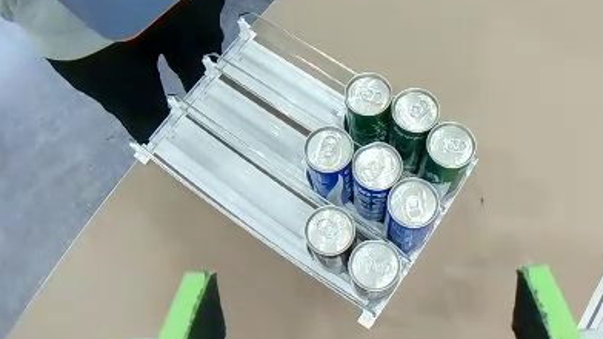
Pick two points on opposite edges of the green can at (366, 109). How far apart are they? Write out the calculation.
Actual size ≈ 4.6 cm
Edge pixels: (346, 109), (389, 109)
Size in the image = 389 − 346 = 43 px
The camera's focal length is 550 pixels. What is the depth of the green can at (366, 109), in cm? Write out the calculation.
Distance = focal length × actual size / size in the image = 550 × 4.6 / 43 = 58.8 cm
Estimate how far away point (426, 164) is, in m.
0.581
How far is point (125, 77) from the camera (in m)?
0.929
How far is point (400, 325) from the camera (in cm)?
62.2
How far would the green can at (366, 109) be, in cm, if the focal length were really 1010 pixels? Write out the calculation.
Distance = focal length × actual size / size in the image = 1010 × 4.6 / 43 = 108.0 cm
